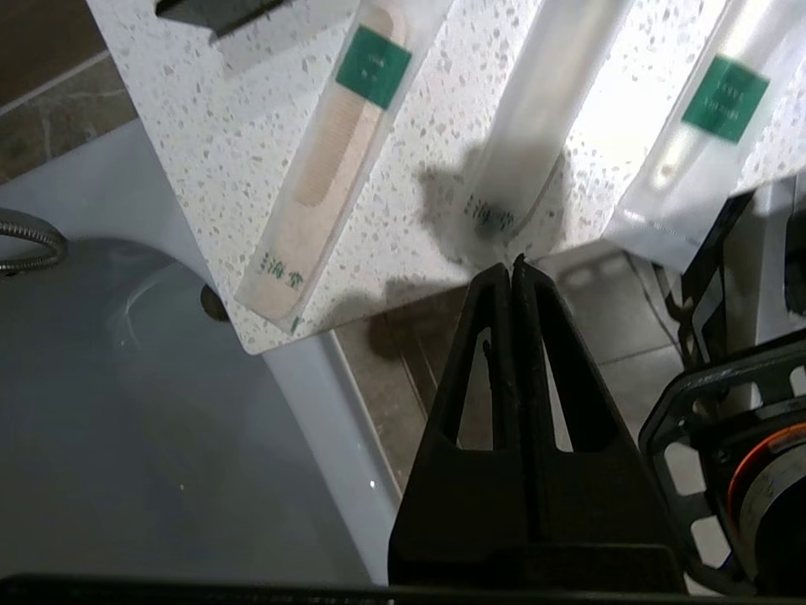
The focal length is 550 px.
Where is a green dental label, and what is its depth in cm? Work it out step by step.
Pixel: (731, 86)
Edge pixels: (699, 86), (752, 114)
Size in the image = √((752 - 699)² + (114 - 86)²) = 60 px
True size ≈ 2.5 cm
Distance = focal length · true size / size in the image = 550 · 2.5 / 60 = 22.9 cm
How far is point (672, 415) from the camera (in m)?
0.298
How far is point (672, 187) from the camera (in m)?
0.241
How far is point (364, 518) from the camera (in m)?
0.605
